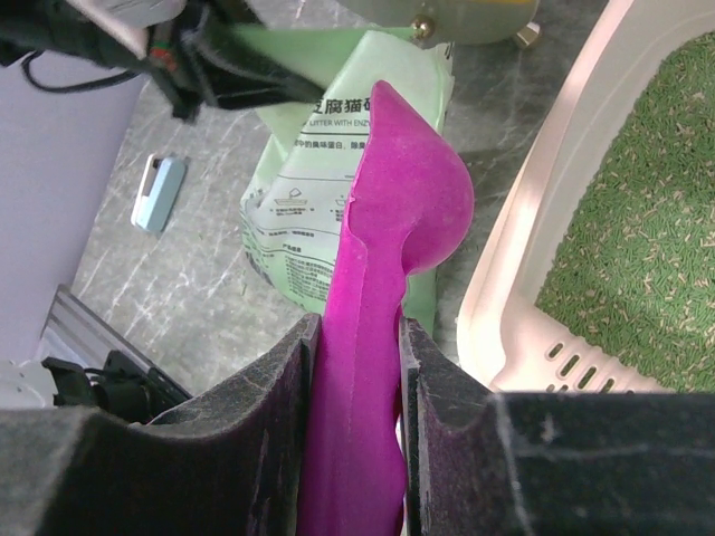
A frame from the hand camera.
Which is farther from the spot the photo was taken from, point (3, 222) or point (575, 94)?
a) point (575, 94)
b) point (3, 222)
b) point (3, 222)
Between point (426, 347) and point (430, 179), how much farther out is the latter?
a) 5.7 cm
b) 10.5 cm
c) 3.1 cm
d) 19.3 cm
a) 5.7 cm
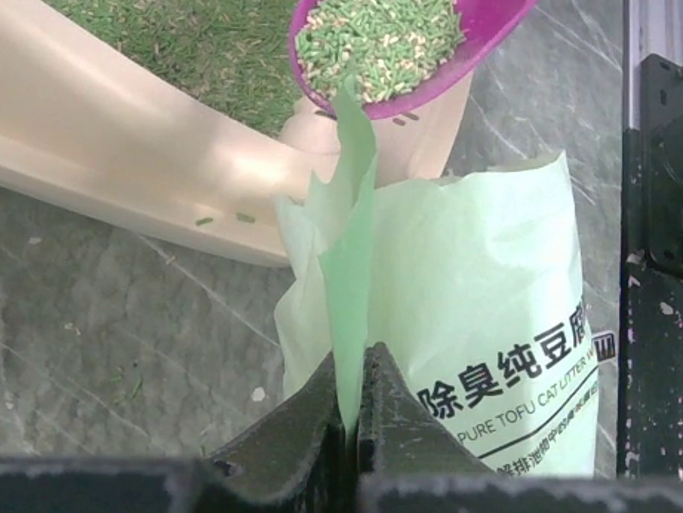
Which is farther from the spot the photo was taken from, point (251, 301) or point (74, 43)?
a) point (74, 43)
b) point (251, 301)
b) point (251, 301)
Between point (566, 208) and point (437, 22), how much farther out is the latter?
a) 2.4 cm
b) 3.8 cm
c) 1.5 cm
b) 3.8 cm
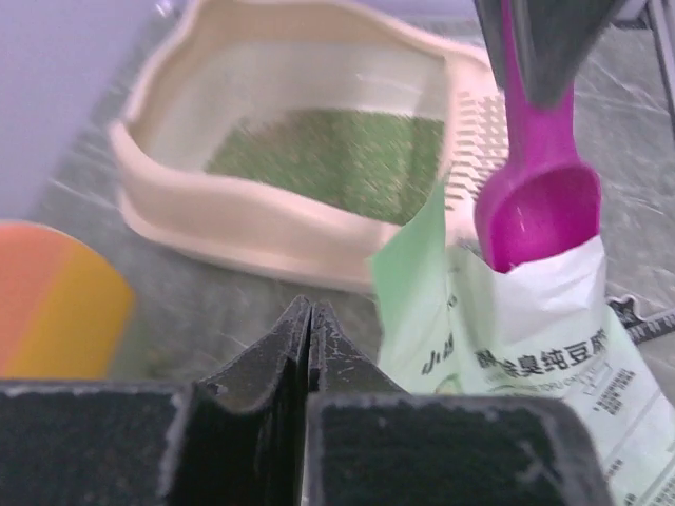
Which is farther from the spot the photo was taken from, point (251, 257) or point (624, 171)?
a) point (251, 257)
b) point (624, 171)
b) point (624, 171)
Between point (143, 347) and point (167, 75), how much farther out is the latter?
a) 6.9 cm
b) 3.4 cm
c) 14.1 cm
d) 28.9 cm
a) 6.9 cm
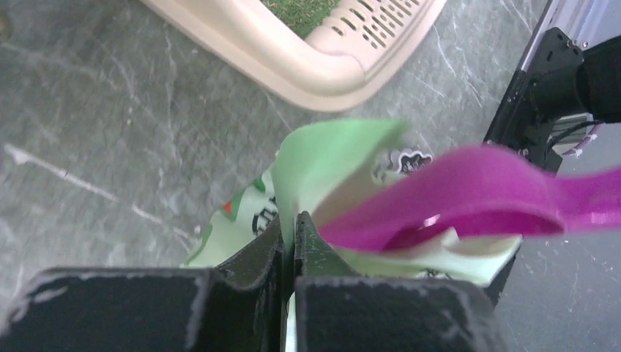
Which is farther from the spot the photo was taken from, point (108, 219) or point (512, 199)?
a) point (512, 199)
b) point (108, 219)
b) point (108, 219)
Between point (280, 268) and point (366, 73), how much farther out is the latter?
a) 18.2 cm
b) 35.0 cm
a) 18.2 cm
